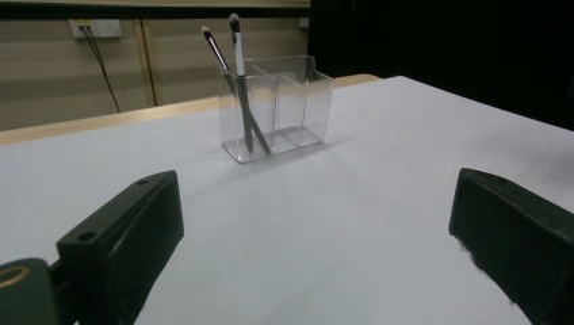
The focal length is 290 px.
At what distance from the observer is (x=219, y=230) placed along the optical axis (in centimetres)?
24.7

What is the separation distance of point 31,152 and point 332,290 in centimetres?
35.1

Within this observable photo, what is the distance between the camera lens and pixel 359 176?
331 mm

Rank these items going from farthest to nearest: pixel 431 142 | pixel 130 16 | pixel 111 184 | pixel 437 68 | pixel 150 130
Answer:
pixel 437 68 → pixel 130 16 → pixel 431 142 → pixel 150 130 → pixel 111 184

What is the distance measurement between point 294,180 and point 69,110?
1.310 meters

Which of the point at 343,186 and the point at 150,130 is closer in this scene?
the point at 343,186

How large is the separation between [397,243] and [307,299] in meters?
0.098

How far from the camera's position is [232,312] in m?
0.189

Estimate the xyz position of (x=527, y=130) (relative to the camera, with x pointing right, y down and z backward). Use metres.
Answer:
(0.397, -0.052, -0.478)

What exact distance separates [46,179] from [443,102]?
0.626 meters

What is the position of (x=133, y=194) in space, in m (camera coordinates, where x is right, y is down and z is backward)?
(-0.039, 0.008, -0.074)

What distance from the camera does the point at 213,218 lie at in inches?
10.18

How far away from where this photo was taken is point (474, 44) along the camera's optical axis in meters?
0.985

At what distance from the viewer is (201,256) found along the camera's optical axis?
0.223 meters

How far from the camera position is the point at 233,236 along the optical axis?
243 millimetres

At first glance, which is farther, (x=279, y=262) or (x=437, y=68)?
(x=437, y=68)

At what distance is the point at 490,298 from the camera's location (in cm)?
21.1

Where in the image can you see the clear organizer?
(276,110)
